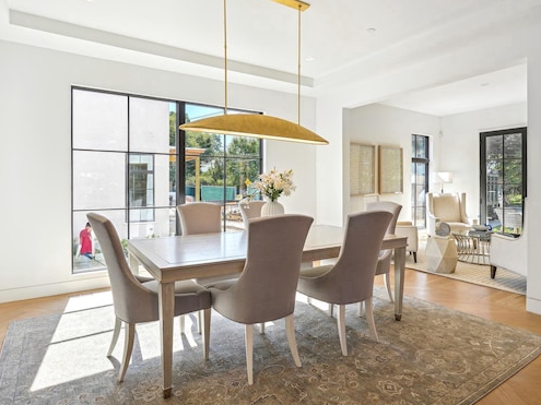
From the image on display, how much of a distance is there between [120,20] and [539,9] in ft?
12.2

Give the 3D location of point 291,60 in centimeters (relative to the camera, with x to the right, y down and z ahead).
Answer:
(26, -183, 432)

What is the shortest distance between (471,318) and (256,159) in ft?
10.9

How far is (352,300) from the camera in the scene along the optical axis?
2.46m

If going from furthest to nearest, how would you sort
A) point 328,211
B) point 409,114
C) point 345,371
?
1. point 409,114
2. point 328,211
3. point 345,371

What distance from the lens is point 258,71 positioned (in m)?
4.52

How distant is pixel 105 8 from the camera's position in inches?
115

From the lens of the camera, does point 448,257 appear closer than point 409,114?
Yes

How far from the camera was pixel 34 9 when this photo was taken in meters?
2.92

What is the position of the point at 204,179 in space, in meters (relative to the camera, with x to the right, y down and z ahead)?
(-0.91, -0.32, 4.65)

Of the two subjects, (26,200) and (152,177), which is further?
(152,177)

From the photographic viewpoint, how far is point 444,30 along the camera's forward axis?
344 centimetres

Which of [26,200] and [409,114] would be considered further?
[409,114]

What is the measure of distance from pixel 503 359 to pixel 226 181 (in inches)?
140

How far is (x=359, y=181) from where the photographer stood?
6323 millimetres

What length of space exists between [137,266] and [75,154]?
1.94 m

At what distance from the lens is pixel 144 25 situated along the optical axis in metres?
3.28

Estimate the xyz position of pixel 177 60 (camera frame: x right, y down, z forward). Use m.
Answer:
(-1.08, -1.65, 3.87)

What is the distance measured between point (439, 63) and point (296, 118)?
2.14m

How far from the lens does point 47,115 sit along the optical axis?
3513 mm

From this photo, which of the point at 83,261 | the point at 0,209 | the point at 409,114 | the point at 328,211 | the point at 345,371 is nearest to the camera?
the point at 345,371

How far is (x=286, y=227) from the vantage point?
2.00 metres

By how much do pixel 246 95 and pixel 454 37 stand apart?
8.71 ft
